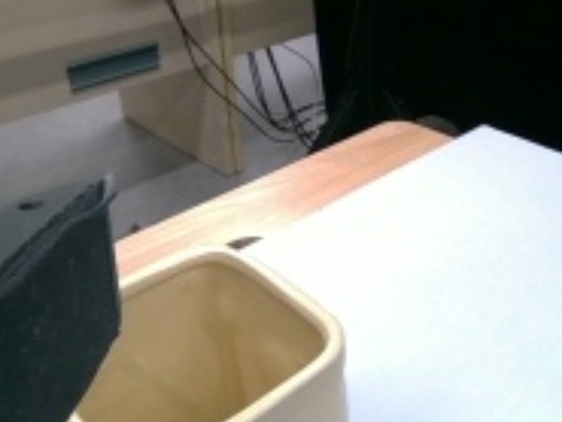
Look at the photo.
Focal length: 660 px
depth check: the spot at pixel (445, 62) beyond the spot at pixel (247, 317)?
Yes.
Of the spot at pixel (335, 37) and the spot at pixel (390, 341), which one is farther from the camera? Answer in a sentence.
Checking the spot at pixel (390, 341) against the spot at pixel (335, 37), the farther from the camera turns out to be the spot at pixel (335, 37).
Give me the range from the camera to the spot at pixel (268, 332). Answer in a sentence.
The estimated depth of the spot at pixel (268, 332) from the camera is 0.248 meters.
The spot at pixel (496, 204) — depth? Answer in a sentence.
The camera sees the spot at pixel (496, 204) at a depth of 0.463 meters.
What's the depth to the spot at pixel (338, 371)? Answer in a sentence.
The camera is separated from the spot at pixel (338, 371) by 0.203 meters.
